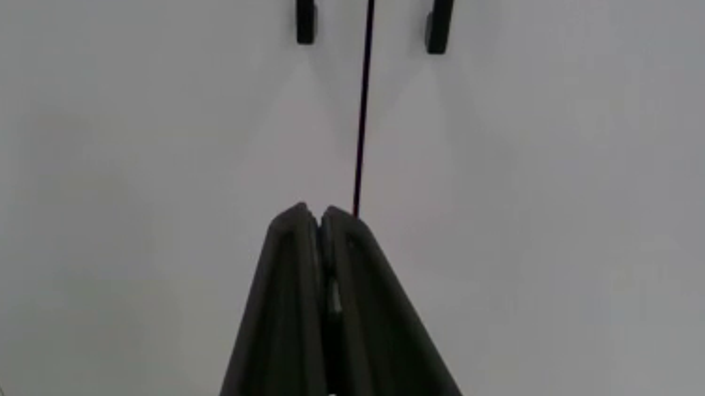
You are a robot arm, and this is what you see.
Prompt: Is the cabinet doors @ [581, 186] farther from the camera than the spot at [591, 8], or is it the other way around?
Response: the cabinet doors @ [581, 186]

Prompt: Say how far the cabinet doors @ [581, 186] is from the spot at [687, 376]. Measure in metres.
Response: approximately 0.225 metres

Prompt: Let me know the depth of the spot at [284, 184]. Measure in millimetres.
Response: approximately 439 millimetres

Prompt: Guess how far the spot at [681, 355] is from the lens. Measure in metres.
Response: approximately 0.521 metres

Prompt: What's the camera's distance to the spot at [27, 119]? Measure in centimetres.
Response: approximately 42.0 centimetres

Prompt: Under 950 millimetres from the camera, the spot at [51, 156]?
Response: yes

